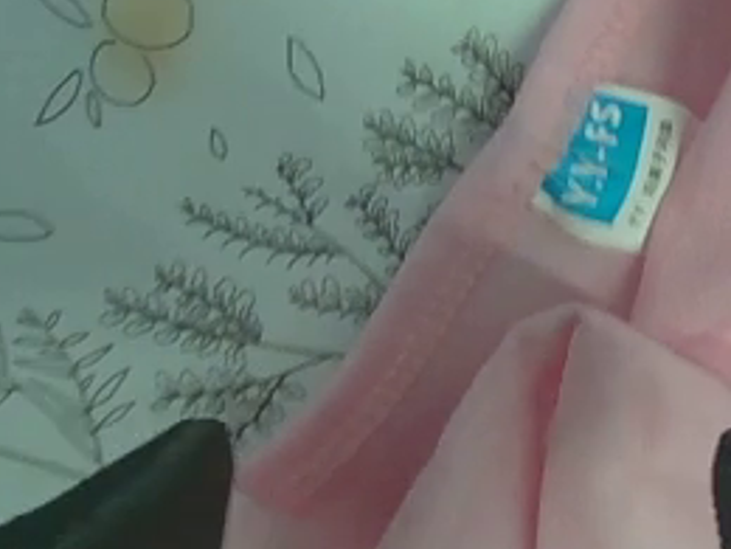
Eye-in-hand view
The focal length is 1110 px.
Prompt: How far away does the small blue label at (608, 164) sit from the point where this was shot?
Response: 17.4 centimeters

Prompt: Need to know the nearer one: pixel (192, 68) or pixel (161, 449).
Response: pixel (161, 449)

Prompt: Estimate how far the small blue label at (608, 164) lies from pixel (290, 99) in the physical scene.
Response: 5.1 centimeters

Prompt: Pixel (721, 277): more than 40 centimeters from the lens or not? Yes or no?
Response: no

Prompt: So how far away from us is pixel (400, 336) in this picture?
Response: 18.5 centimeters

